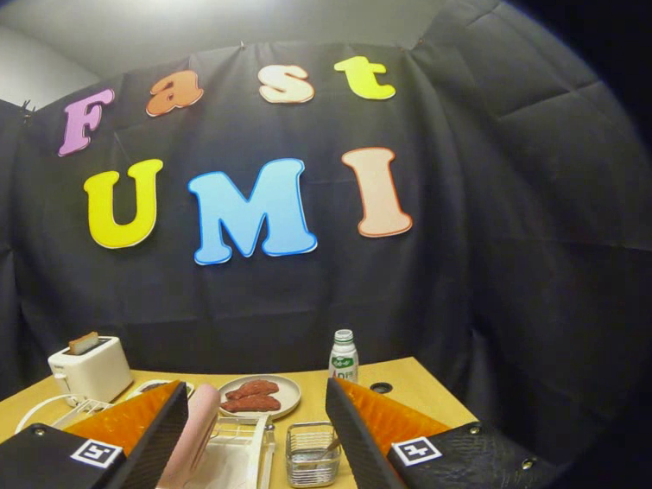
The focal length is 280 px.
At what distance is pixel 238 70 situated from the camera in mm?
822

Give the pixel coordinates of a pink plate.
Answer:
[192, 436]

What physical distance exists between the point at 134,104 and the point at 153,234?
0.62m

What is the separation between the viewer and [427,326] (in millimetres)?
818

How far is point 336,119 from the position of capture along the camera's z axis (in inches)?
32.85

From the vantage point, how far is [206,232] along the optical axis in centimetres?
76.7

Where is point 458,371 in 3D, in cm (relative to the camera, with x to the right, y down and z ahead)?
(48.2, 46.7, 80.3)

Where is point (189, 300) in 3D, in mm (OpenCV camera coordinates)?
(-397, 185, 745)

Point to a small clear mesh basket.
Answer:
(313, 455)

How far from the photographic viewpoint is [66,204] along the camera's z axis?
2.240ft

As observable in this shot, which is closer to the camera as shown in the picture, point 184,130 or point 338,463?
point 338,463

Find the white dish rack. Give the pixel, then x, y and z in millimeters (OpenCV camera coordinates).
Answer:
[238,468], at (-111, 406, 295)

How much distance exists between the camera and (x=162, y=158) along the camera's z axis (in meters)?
0.77

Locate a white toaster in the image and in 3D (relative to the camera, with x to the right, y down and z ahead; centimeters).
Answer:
(90,368), at (-52.9, 32.4, 42.0)

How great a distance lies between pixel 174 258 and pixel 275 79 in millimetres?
790

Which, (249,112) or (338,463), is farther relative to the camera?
(249,112)

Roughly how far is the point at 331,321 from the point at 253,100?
0.84 metres

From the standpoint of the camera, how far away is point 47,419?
0.27 meters

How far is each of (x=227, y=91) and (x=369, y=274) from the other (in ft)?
2.75

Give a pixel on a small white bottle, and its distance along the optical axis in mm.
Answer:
(343,356), 512 mm

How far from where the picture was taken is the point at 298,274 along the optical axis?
30.76 inches
